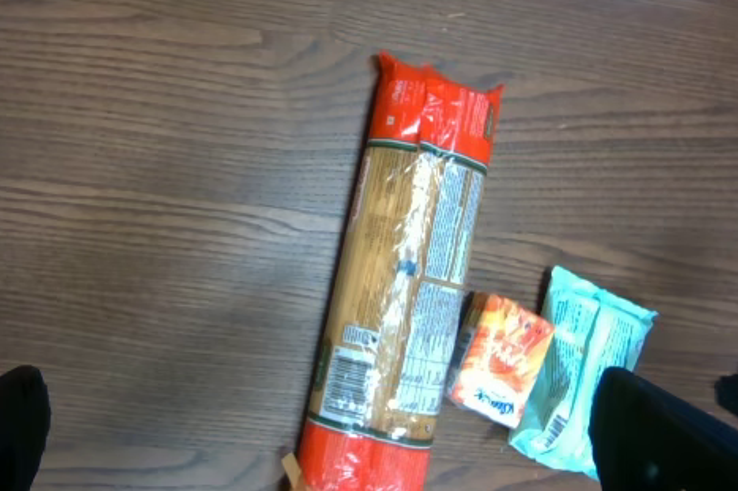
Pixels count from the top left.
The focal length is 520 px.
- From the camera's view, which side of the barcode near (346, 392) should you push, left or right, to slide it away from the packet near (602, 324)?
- right
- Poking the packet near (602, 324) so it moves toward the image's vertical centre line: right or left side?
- right
